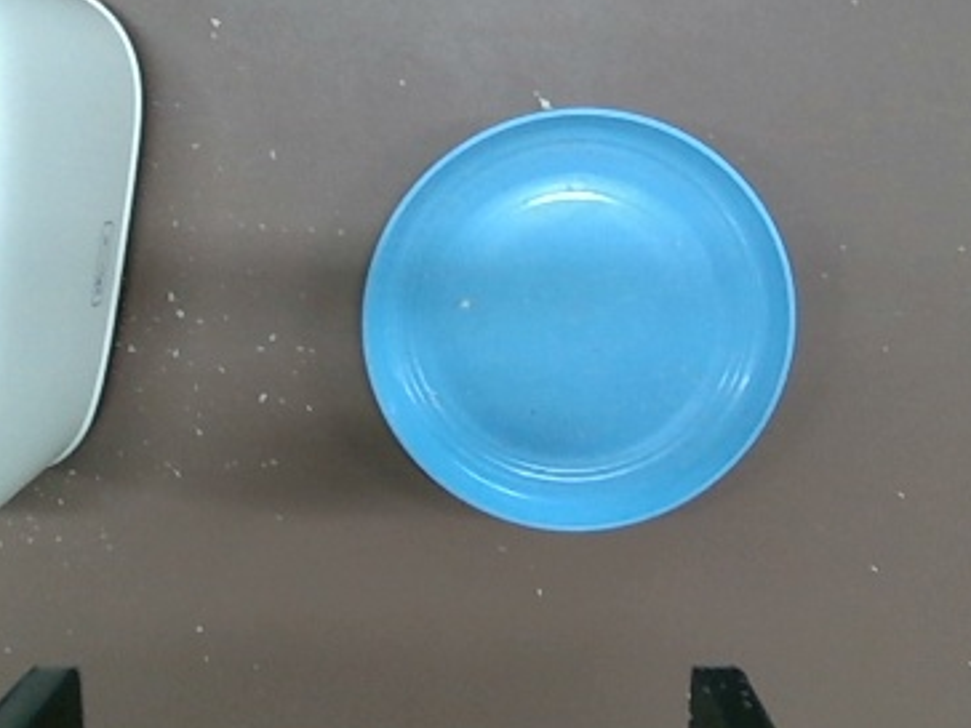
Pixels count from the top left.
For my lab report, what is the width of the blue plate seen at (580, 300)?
19.8 centimetres, roughly.
